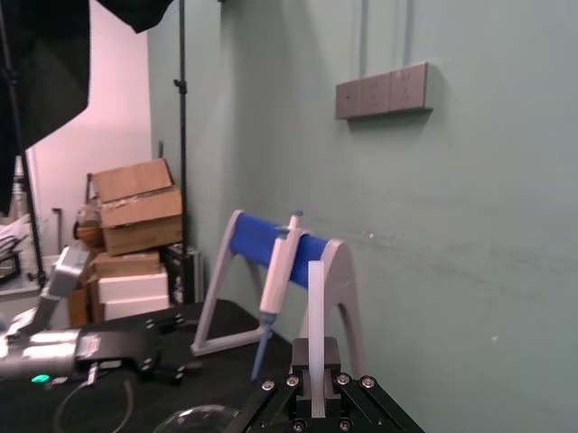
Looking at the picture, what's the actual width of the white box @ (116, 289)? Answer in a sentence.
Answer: The width across the white box @ (116, 289) works out to 107 mm.
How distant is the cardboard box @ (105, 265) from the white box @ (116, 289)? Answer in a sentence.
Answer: The estimated distance from the cardboard box @ (105, 265) to the white box @ (116, 289) is 129 mm.
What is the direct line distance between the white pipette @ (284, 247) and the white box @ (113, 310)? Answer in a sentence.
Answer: The distance separating the white pipette @ (284, 247) and the white box @ (113, 310) is roughly 1520 mm.
